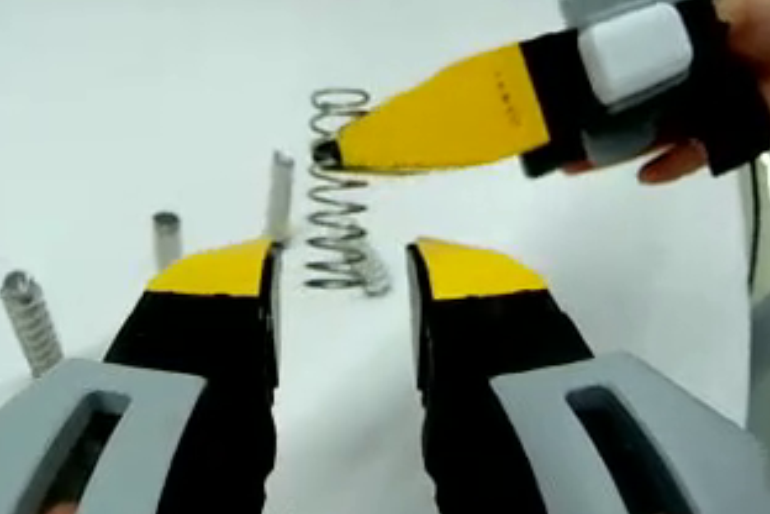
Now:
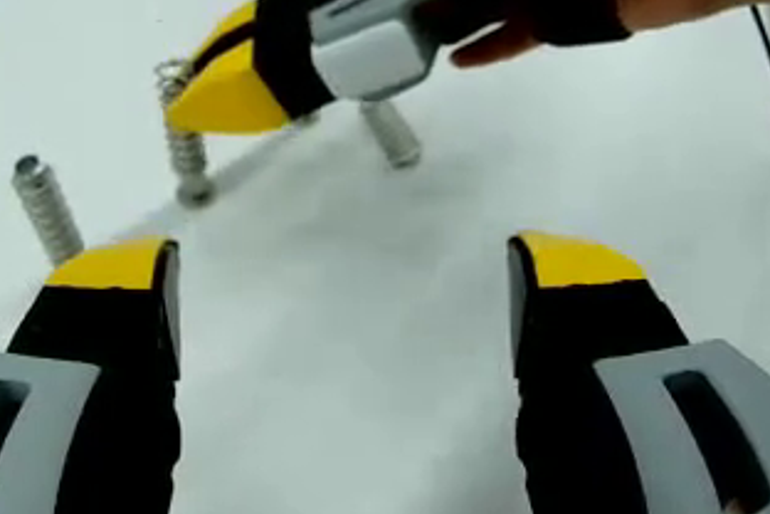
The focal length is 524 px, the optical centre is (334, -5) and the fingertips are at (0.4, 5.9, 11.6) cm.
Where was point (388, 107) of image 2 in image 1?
[359, 239]
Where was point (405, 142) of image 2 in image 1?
[375, 274]
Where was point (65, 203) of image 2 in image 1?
[49, 319]
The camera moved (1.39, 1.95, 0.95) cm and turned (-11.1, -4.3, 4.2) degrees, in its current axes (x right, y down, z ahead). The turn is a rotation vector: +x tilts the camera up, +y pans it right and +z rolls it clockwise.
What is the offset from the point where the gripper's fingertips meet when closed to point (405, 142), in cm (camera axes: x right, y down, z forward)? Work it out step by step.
Match in image 1: (375, 274)
Lens distortion: too large to triangulate
Depth by eye ~ 24.5 cm
Right of the camera ~ 3.5 cm
Down from the camera ~ 7.1 cm
Offset = (right, down, depth) - fingertips = (3.5, 7.1, 24.5) - (0.4, 5.9, 11.6) = (3.1, 1.2, 12.9) cm
If I closed now, would that point be between the fingertips? no
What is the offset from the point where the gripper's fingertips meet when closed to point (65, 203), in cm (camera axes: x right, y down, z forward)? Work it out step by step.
Match in image 1: (49, 319)
Lens distortion: too large to triangulate
Depth by eye ~ 16.1 cm
Right of the camera ~ -9.7 cm
Down from the camera ~ 7.5 cm
Offset = (right, down, depth) - fingertips = (-9.7, 7.5, 16.1) - (0.4, 5.9, 11.6) = (-10.1, 1.6, 4.5) cm
If I closed now, would that point be between the fingertips? no
